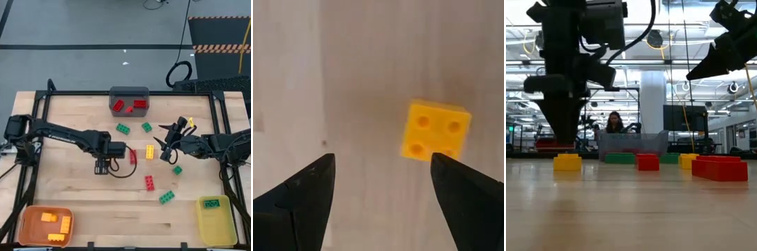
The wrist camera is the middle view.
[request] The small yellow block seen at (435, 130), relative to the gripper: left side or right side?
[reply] Going by the photo, right.
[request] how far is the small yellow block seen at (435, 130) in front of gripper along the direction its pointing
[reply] 1.5 centimetres ahead.
